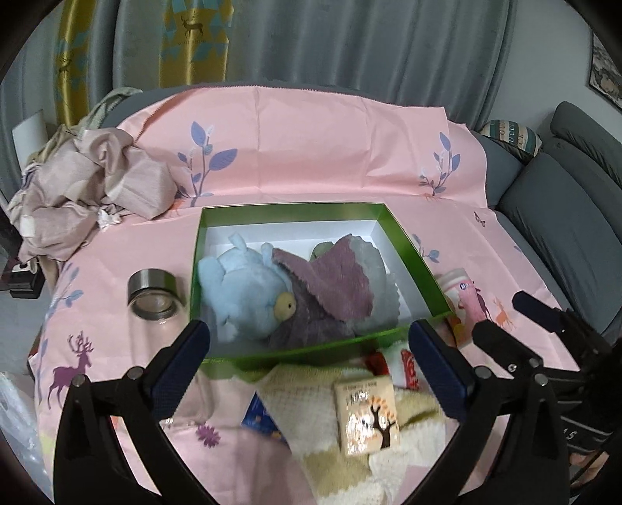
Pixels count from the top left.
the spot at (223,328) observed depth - 0.226 metres.
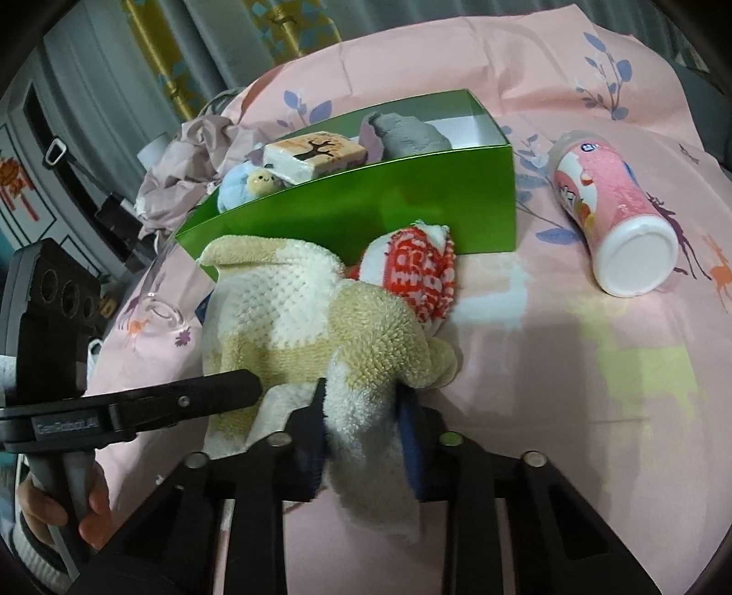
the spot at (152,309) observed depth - 0.216 metres.
